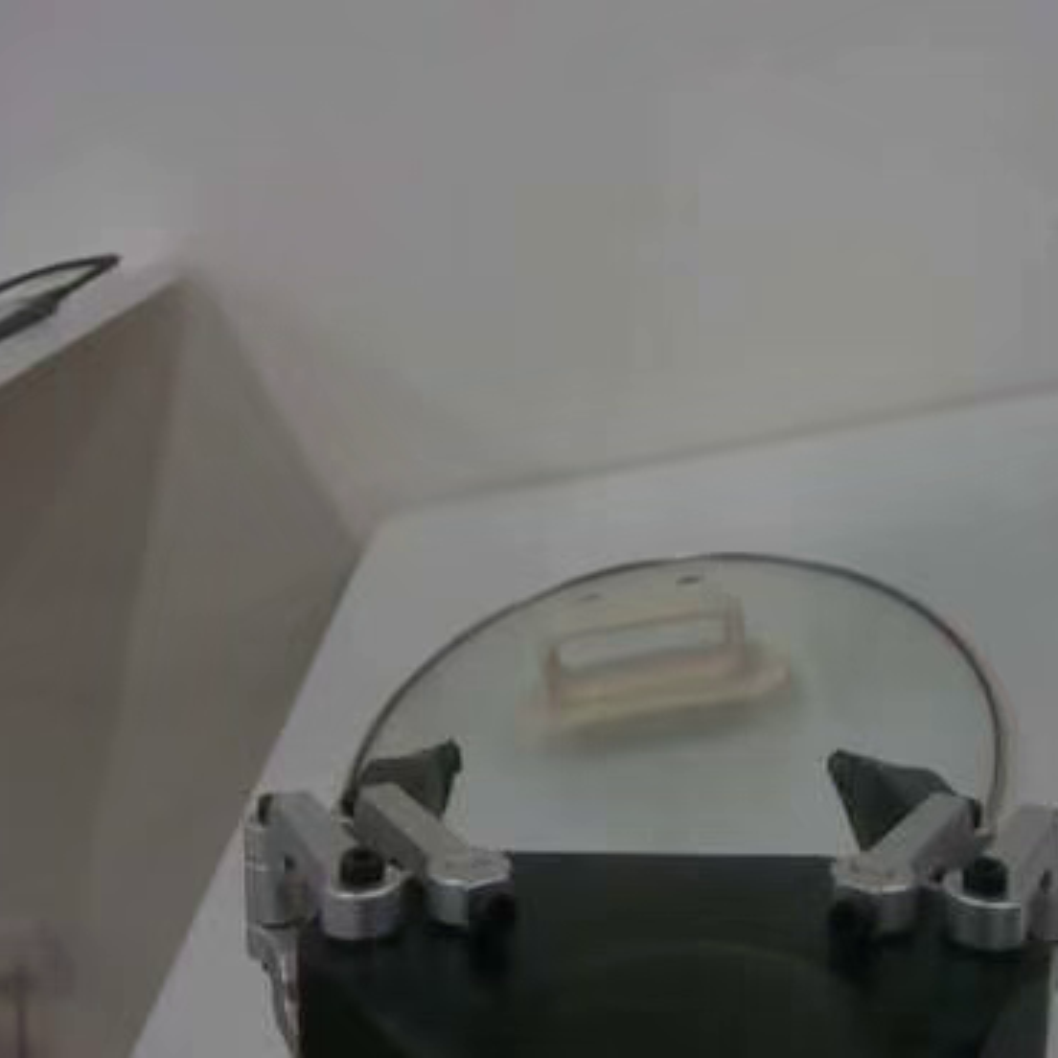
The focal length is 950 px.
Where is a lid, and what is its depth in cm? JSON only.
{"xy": [648, 702], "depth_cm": 38.2}
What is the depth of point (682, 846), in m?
0.356
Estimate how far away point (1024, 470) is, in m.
0.542
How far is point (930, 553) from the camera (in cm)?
49.1
